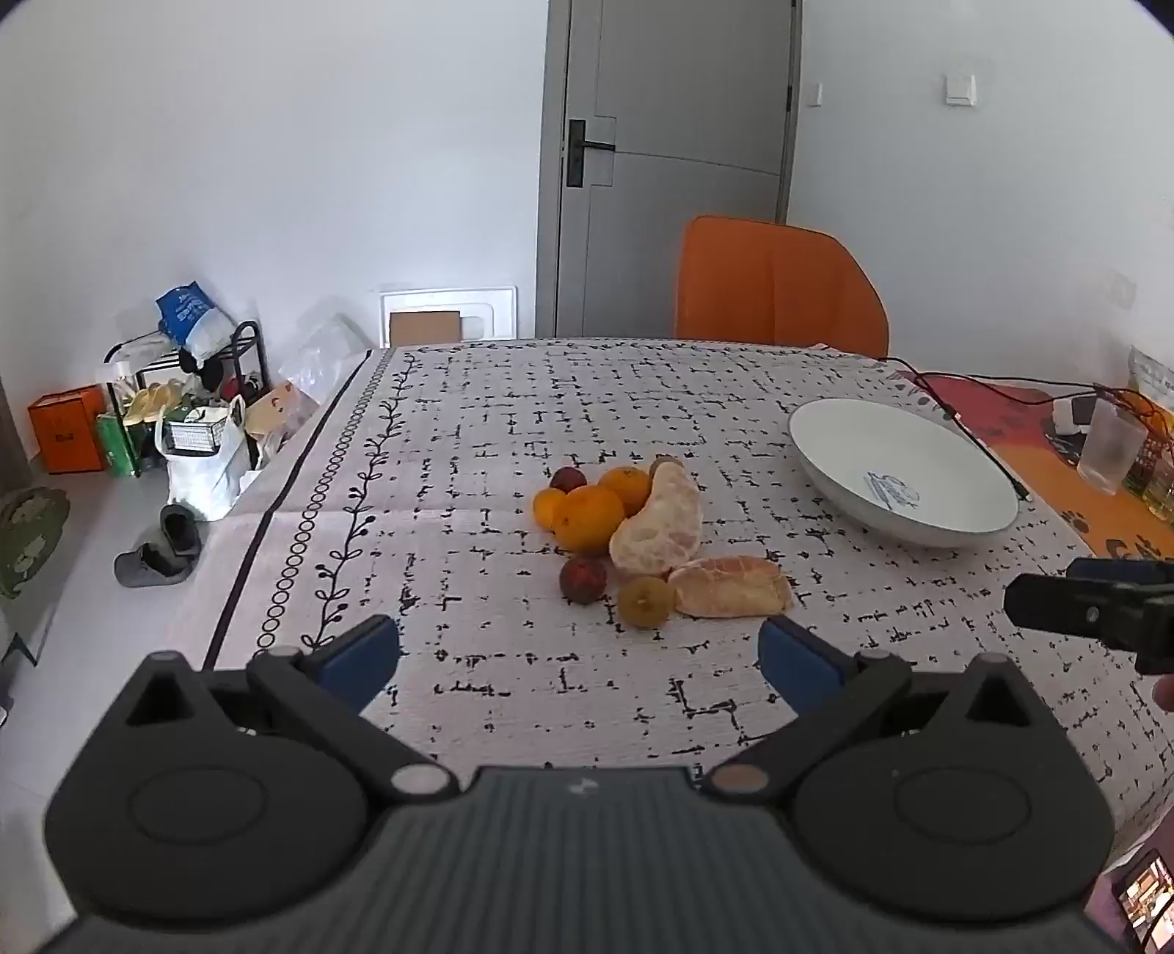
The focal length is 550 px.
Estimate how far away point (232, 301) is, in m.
1.58
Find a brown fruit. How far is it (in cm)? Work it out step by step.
Position in the image: (580, 577)
Opposite edges: (559, 576), (606, 585)
Apparent size = √((606 − 559)² + (585 − 576)²) = 48 px
Real size ≈ 2.5 cm
Distance = focal length × real size ÷ apparent size = 550 × 2.5 ÷ 48 = 28.6 cm
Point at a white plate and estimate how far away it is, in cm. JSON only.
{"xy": [915, 481], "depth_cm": 40.6}
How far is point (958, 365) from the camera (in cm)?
103.4
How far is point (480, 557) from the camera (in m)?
0.31
